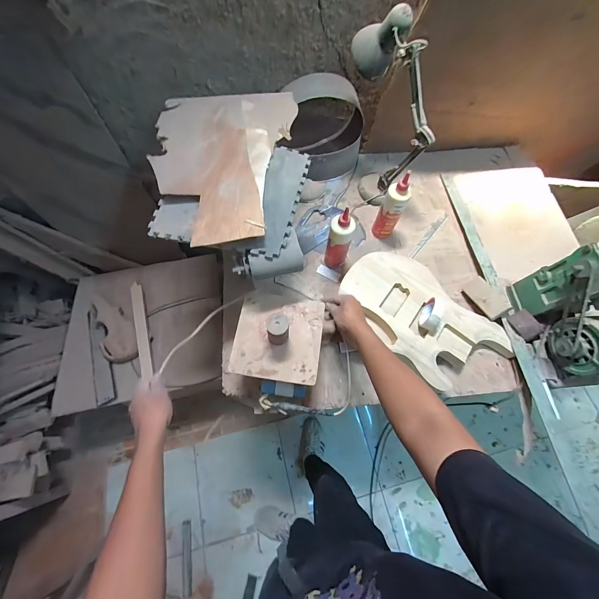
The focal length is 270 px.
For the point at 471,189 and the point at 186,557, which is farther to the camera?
the point at 186,557

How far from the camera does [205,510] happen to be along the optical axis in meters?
1.188

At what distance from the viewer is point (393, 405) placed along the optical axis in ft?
1.385

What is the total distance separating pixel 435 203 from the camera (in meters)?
0.964

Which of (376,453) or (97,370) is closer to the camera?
(97,370)

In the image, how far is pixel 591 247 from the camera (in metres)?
0.603

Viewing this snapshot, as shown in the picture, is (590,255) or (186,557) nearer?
(590,255)

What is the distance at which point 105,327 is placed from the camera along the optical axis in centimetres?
112.9

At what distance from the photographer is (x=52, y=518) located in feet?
3.704

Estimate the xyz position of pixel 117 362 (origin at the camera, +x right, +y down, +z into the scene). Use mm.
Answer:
(-707, 243, 1061)

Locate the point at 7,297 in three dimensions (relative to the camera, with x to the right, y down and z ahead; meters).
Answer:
(-1.320, -0.010, 1.233)

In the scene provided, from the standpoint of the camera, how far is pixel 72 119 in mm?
810

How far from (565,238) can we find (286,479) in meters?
1.419

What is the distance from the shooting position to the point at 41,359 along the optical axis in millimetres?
1220

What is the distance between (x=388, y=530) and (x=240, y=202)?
4.659 ft

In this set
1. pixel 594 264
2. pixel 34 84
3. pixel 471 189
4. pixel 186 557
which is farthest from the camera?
pixel 186 557

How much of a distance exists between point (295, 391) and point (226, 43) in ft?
3.091

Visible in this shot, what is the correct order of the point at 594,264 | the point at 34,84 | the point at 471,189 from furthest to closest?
1. the point at 471,189
2. the point at 34,84
3. the point at 594,264

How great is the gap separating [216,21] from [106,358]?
1.149 metres

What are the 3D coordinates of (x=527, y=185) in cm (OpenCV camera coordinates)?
(79.2, -39.4, 94.8)

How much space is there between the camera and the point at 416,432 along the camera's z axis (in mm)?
371

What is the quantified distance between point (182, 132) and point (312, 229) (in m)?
0.441

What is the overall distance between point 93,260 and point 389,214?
1302 mm
